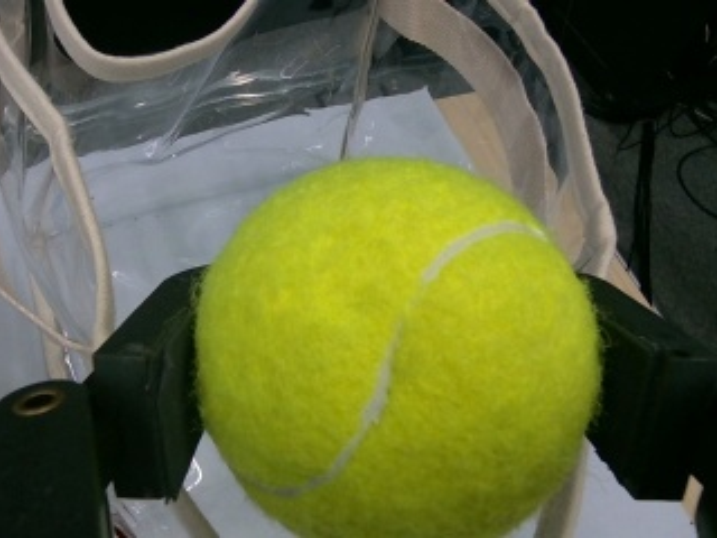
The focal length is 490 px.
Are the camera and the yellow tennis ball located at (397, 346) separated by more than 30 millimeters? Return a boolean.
true

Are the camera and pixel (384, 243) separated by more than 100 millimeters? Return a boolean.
false

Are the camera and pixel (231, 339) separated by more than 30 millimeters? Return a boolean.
true

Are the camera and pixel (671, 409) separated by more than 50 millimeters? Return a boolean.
true

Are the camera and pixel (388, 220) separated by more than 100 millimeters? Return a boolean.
false

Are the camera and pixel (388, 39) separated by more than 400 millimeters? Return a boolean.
false

